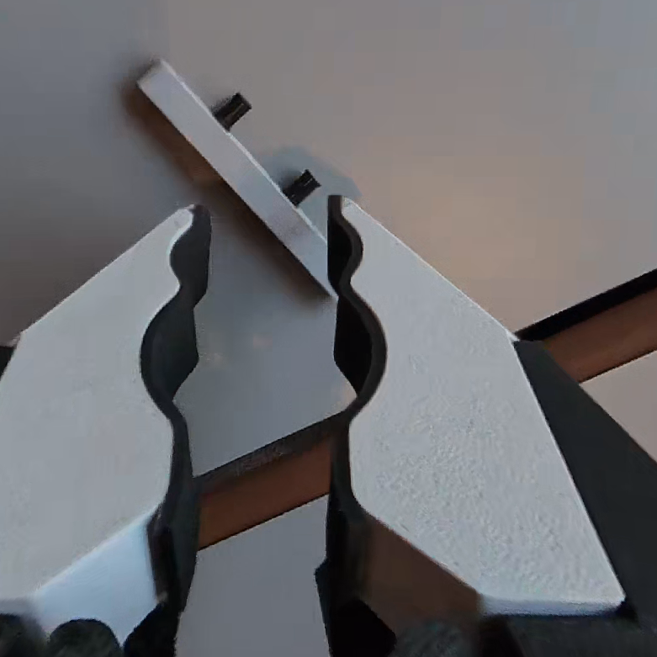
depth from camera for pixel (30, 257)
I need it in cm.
~16.0 cm
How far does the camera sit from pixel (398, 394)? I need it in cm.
~8.8 cm
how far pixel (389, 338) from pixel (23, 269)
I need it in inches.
~4.2 in
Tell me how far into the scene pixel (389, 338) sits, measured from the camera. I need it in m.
~0.097 m
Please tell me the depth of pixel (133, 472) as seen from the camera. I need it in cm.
~7.6 cm
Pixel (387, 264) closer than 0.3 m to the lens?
Yes
